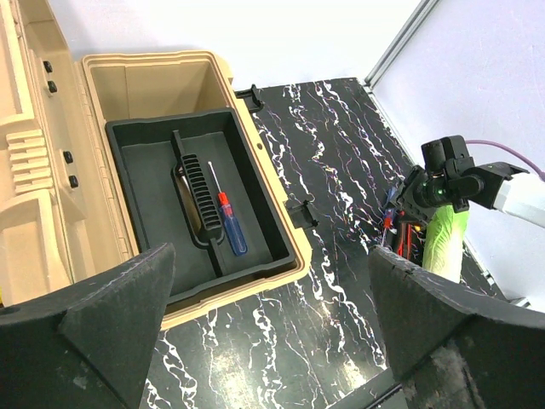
**what's the forward distance to the black tray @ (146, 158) from the fingertips along the approach axis
In centimeters, please. Use a full sentence.**
Depth-wise, along the approach, the black tray lies in front of the fingers by 32.0cm.

**Relative to the gripper, is the toolbox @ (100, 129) on the left? (yes/no)**
Yes

**Let me know the depth of the toolbox. In centimeters, please. Use a full sentence.**
The distance between the lens and the toolbox is 47.3cm.

